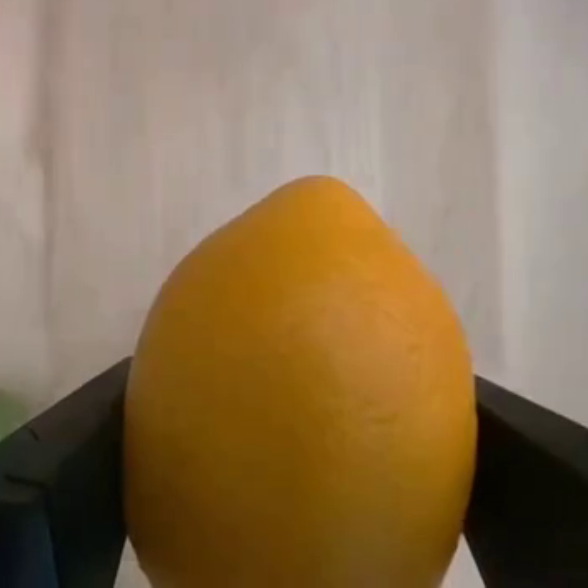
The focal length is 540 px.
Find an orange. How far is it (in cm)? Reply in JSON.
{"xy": [298, 435], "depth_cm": 6.8}
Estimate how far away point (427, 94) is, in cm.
22.8
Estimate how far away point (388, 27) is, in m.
0.230
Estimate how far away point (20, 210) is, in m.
0.226
